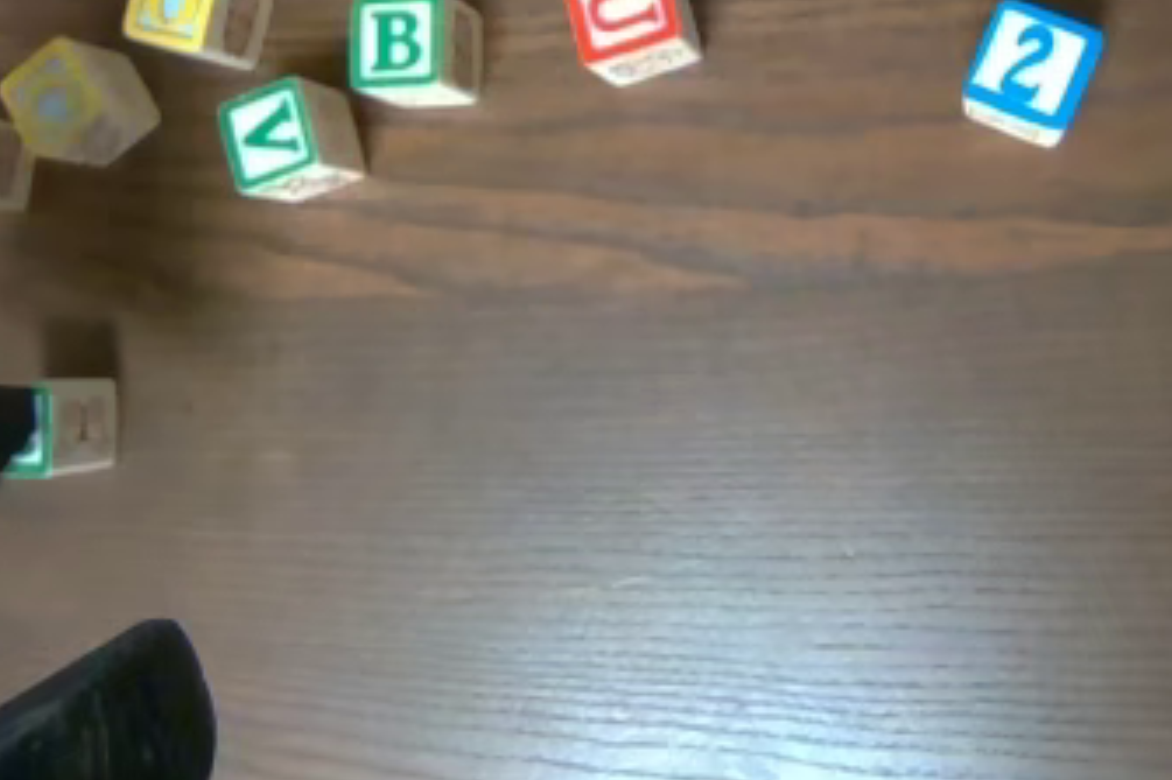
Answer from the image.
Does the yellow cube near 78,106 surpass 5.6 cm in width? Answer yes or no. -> No
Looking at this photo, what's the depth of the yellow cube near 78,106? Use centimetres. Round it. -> 37 cm
